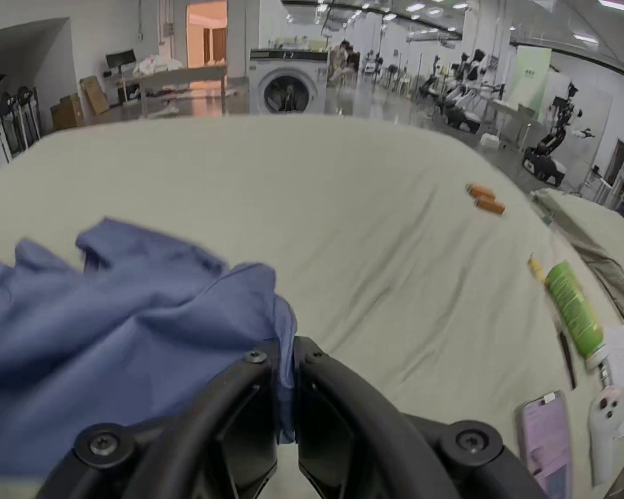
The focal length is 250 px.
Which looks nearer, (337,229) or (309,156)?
(337,229)

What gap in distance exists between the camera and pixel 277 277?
28.2cm

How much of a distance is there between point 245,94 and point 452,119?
392.8 cm

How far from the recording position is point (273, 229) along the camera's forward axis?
1.121ft

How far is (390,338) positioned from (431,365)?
0.050 meters

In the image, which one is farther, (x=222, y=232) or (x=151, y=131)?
(x=151, y=131)

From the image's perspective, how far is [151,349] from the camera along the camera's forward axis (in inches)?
5.30

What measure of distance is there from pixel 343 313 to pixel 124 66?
6.575 meters

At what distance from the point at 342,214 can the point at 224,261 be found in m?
0.191

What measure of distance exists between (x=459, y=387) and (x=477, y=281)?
159 mm

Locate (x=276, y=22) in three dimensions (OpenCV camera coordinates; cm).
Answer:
(-87.1, -635.2, 512.0)

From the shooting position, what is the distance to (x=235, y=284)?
0.559 ft

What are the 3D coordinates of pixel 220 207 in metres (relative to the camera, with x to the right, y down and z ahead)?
(-0.141, -0.064, 0.369)

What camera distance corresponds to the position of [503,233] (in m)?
0.396

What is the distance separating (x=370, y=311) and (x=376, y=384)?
79 millimetres

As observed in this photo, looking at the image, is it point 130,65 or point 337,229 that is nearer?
point 337,229

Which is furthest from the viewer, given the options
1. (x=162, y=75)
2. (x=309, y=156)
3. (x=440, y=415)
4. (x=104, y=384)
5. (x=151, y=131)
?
(x=162, y=75)

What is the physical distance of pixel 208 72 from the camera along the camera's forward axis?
57.73 inches

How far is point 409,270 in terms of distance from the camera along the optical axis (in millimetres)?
306

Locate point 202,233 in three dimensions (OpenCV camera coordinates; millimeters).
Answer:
(-149, -21, 324)

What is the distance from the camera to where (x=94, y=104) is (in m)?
3.218

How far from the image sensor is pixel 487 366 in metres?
0.212

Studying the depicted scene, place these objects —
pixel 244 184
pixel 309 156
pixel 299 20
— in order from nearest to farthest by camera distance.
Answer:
pixel 244 184 → pixel 309 156 → pixel 299 20
